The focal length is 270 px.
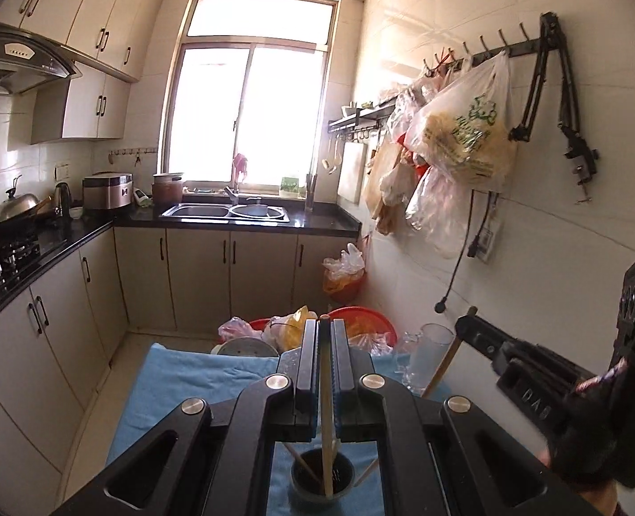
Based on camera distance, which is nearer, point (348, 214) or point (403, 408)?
point (403, 408)

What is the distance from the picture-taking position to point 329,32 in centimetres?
160.2

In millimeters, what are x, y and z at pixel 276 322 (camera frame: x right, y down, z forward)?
(-152, 235, 983)

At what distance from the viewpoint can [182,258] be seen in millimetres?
1409

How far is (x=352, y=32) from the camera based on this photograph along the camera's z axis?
61.44 inches

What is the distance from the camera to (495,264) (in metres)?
0.58

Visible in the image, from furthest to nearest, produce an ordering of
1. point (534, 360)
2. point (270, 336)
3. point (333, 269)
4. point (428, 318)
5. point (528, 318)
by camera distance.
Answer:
point (333, 269) → point (270, 336) → point (428, 318) → point (528, 318) → point (534, 360)

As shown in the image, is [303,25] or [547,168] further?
[303,25]

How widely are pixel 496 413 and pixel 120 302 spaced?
190.6 centimetres

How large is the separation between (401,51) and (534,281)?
1191 mm

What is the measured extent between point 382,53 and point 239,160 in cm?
110.0

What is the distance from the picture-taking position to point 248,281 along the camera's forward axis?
60.39 inches

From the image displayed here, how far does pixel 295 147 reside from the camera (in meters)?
1.91

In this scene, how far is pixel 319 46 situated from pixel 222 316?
207.1 centimetres

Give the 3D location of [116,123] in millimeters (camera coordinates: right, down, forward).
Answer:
(-1425, -940, 1360)

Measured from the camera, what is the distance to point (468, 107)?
1.498 ft

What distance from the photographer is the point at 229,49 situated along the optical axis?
60.82 inches

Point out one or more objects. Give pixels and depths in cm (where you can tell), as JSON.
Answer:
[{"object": "wooden chopstick", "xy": [326, 405]}, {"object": "dark round cup", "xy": [323, 479]}, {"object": "blue cloth", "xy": [185, 378], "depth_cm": 49.6}]
